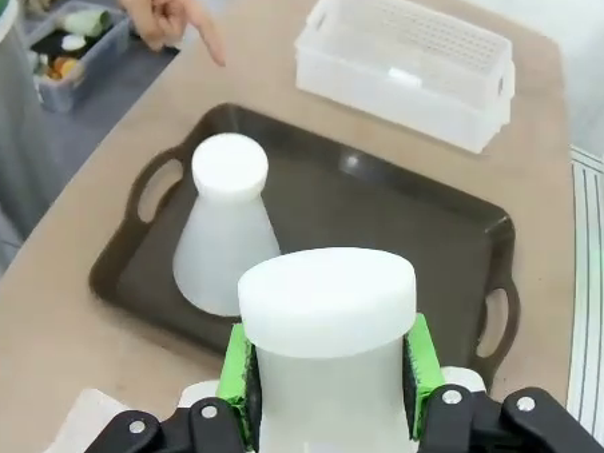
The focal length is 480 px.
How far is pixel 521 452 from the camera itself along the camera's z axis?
0.288ft

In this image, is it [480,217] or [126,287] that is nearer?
[126,287]

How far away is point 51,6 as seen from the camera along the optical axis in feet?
6.90

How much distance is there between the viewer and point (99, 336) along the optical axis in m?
0.42

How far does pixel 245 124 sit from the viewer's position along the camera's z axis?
56.6 centimetres

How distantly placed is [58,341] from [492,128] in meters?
0.55

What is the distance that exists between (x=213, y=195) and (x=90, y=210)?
9.44 inches

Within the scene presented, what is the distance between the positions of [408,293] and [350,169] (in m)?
0.44

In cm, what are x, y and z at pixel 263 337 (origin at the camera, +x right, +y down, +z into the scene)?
(-1.0, 2.8, 12.0)

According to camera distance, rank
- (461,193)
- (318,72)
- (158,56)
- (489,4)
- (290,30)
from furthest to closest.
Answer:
(158,56)
(489,4)
(290,30)
(318,72)
(461,193)

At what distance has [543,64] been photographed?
774 mm

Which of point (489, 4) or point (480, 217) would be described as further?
point (489, 4)

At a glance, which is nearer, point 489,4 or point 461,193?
point 461,193

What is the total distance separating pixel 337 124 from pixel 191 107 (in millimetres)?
187

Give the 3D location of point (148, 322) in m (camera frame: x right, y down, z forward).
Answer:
(-0.137, 0.087, 0.415)

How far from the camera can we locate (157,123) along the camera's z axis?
1.865 feet

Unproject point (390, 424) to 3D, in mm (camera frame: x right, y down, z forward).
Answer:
(25, 56, 127)

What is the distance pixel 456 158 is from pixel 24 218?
0.89 meters

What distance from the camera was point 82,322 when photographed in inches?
16.63

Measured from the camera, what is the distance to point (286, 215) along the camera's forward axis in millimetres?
517

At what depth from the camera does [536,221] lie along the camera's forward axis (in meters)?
0.57

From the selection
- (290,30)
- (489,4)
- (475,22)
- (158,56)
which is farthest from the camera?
(158,56)

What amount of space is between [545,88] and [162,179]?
2.087ft
